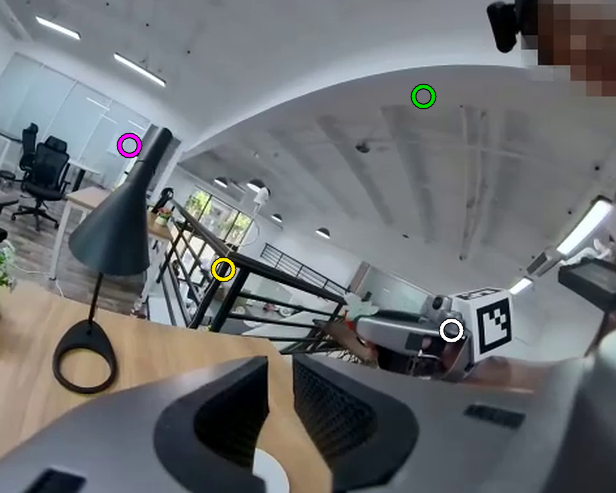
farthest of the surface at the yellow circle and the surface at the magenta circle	surface at the magenta circle
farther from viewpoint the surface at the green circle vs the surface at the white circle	surface at the green circle
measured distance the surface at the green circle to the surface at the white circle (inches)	42.8
